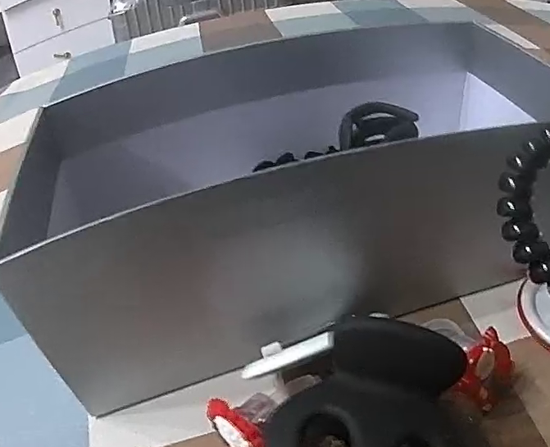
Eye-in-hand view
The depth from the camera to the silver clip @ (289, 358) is 128 mm.
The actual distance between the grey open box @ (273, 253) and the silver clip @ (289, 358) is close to 28 mm.
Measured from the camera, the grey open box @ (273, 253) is 125 mm away.
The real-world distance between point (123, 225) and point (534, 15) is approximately 474 mm.
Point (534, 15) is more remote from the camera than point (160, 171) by 223 mm.
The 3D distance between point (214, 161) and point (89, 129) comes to 54 mm.
